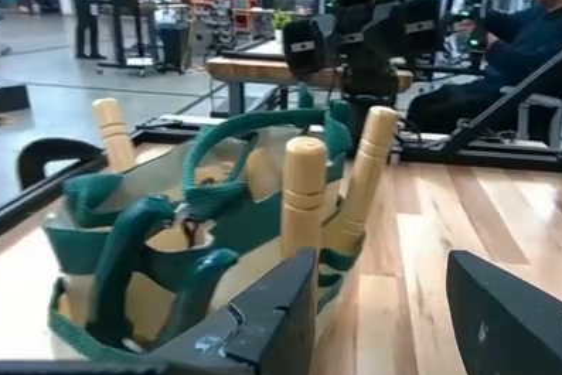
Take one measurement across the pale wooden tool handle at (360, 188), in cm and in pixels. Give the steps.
Physical size ≈ 9.0 cm
Endpoints: (339, 252), (387, 107)
Size in pixels = √((387 − 339)² + (252 − 107)²) = 153 px
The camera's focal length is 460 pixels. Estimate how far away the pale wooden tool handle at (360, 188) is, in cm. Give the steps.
Distance = focal length × physical size ÷ size in pixels = 460 × 9.0 ÷ 153 = 27.1 cm
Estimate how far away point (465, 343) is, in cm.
9.5
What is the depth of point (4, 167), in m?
2.97
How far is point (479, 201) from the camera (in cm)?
63.6
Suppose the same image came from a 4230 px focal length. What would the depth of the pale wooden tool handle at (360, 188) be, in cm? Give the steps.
Distance = focal length × physical size ÷ size in pixels = 4230 × 9.0 ÷ 153 = 248.8 cm
